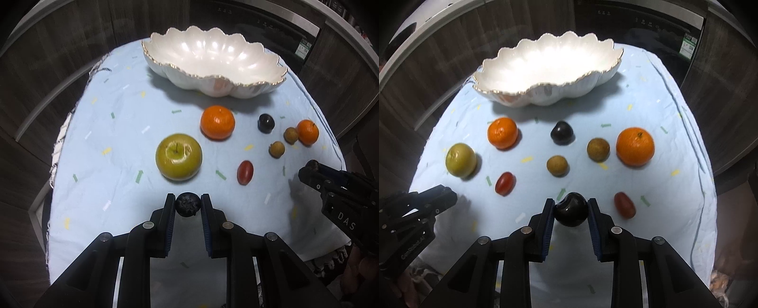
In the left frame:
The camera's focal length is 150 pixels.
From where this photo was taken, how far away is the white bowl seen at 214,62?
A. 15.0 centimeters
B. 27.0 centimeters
B

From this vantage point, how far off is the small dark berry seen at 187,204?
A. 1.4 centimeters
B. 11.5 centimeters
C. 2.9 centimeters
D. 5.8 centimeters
B

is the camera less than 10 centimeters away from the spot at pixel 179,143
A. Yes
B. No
B

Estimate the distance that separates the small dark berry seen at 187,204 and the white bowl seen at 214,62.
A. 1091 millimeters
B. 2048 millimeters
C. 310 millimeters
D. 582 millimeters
C

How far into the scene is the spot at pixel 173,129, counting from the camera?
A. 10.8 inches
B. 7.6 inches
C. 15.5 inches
B

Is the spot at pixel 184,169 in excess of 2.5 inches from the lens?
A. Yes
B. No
A

